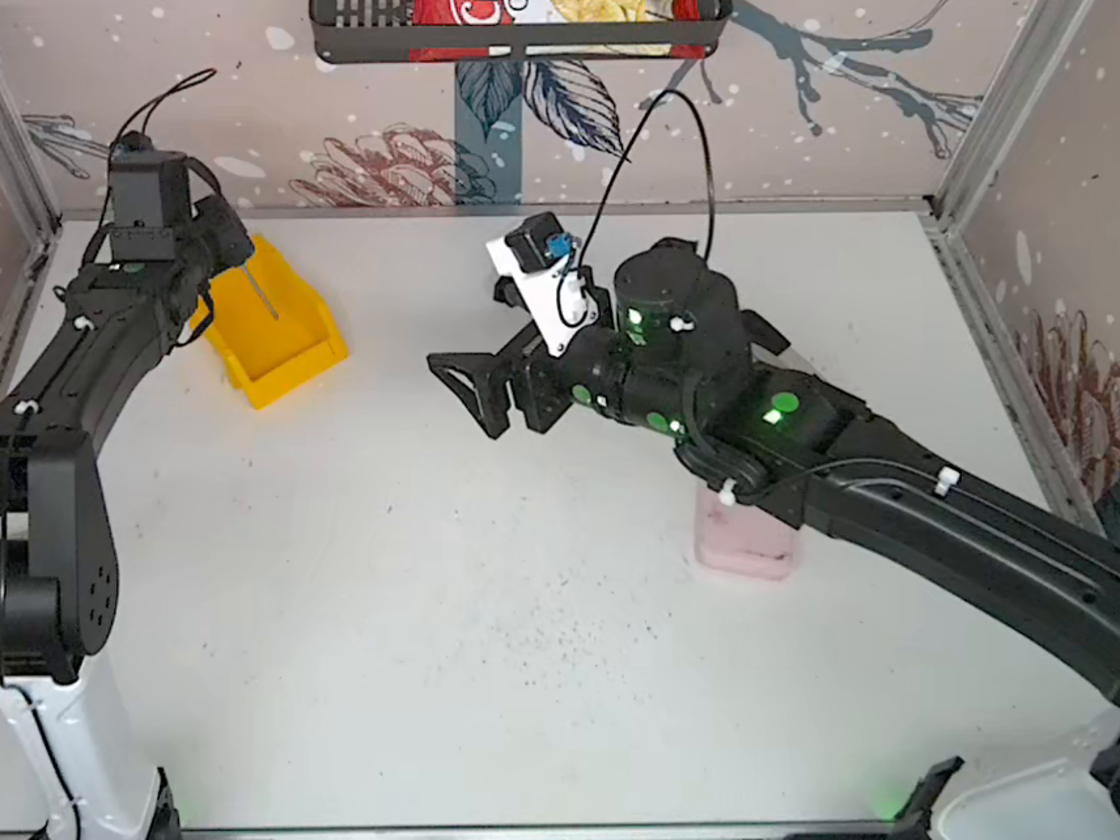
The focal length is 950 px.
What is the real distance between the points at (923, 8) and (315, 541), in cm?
88.0
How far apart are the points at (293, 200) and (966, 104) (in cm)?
85.5
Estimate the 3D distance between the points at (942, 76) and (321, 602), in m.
0.92
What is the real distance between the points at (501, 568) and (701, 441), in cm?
41.9
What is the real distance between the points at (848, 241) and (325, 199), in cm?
67.8
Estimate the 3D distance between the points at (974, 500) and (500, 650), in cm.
49.5
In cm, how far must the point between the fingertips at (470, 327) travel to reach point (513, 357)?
9.7
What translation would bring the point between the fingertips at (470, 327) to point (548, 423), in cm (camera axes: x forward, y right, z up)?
-6.9, 5.4, -6.5
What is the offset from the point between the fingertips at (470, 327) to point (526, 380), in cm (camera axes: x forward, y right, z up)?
-10.1, 3.6, -3.1
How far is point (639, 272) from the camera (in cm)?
57.9
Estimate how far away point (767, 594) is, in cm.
90.2
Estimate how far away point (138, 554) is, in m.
0.95
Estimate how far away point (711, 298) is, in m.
0.55
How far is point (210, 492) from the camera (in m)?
0.97
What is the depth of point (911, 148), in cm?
121.2
